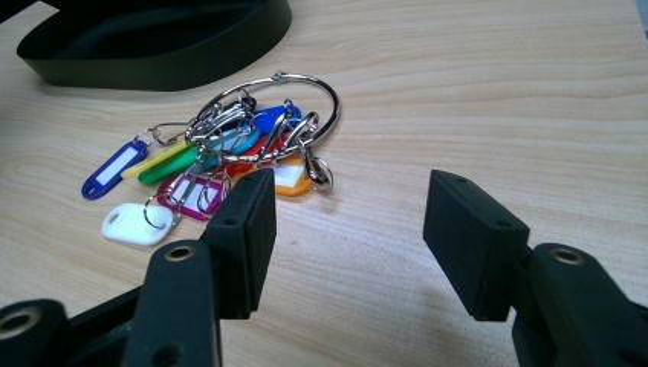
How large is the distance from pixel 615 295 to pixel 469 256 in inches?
1.05

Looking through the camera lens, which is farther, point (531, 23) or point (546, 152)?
point (531, 23)

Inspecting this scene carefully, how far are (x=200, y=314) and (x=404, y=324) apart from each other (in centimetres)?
8.4

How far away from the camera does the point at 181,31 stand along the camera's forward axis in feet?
1.08

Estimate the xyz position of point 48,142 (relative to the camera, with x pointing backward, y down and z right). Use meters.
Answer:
(-0.254, -0.031, -0.212)

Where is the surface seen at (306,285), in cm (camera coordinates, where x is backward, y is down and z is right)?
(-13.2, 4.1, -0.7)

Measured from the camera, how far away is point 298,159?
0.560 ft

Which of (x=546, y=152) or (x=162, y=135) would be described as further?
(x=162, y=135)

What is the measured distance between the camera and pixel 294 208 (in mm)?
158

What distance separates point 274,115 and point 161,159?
6.8 cm

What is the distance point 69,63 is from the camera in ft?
0.91

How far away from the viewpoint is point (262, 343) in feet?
0.40

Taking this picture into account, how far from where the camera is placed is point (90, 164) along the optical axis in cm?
22.2

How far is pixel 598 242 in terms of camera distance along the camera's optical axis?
0.383ft

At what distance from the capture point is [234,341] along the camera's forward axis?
0.410 ft

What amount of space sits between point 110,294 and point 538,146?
0.20 m

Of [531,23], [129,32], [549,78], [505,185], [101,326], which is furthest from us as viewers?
[129,32]
